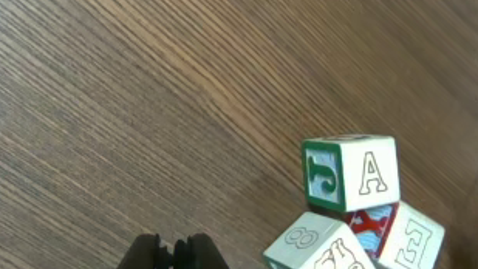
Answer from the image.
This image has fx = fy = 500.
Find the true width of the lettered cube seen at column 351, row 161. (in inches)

around 1.6 in

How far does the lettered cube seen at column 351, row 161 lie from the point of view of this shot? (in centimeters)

around 21.5 cm

